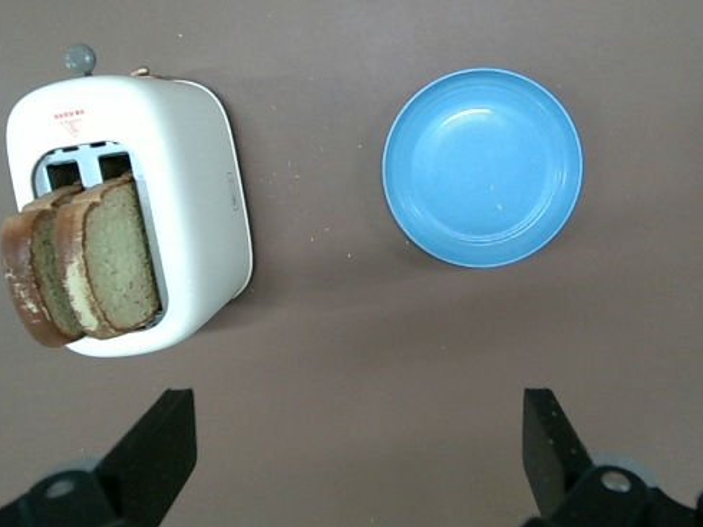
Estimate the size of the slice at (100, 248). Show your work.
Physical size ~ 10.7 cm
Opposite edges: (87, 189), (120, 333)
Apparent size = sqrt((120 - 87)**2 + (333 - 189)**2) = 148 px
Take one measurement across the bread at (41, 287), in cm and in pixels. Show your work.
Physical size ~ 10.2 cm
Opposite edges: (41, 197), (42, 344)
Apparent size = sqrt((42 - 41)**2 + (344 - 197)**2) = 147 px
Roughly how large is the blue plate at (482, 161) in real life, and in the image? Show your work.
Physical size ~ 19.8 cm
Opposite edges: (383, 168), (581, 168)
Apparent size = 581 - 383 = 198 px
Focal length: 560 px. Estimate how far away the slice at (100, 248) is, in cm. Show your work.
Depth = focal length * physical size / apparent size = 560 * 10.7 / 148 = 40.5 cm
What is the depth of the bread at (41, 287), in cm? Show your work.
Depth = focal length * physical size / apparent size = 560 * 10.2 / 147 = 38.9 cm
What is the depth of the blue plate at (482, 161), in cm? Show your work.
Depth = focal length * physical size / apparent size = 560 * 19.8 / 198 = 56.0 cm
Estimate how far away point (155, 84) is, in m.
0.453
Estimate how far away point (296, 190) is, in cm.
58.6
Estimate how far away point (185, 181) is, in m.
0.444
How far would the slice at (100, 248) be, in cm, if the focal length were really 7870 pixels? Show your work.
Depth = focal length * physical size / apparent size = 7870 * 10.7 / 148 = 569.0 cm
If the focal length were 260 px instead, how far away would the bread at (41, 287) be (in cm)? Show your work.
Depth = focal length * physical size / apparent size = 260 * 10.2 / 147 = 18.0 cm
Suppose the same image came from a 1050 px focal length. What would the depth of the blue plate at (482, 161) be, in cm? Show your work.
Depth = focal length * physical size / apparent size = 1050 * 19.8 / 198 = 105.0 cm
